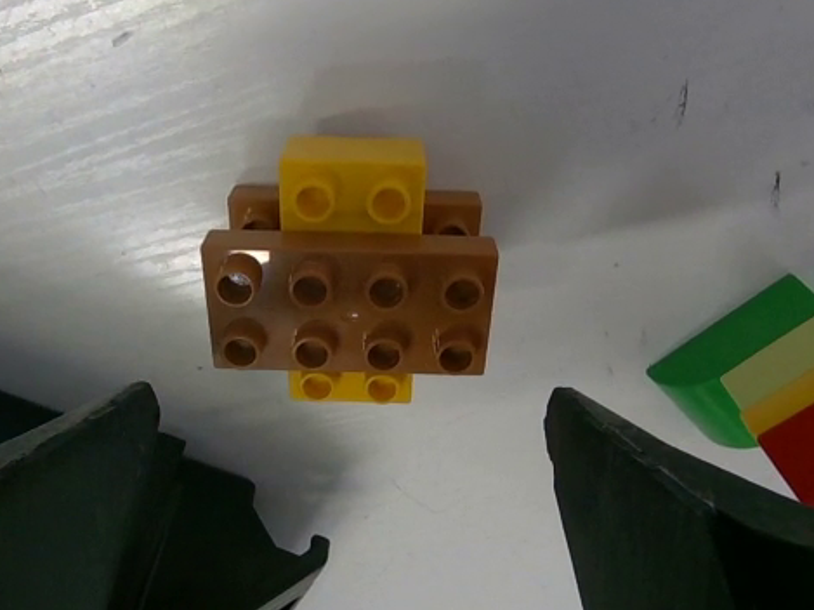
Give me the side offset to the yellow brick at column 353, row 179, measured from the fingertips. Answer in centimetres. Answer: right: 0.1 cm
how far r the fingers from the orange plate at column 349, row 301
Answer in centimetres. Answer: 2.2 cm
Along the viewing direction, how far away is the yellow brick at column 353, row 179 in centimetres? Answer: 14.5 cm
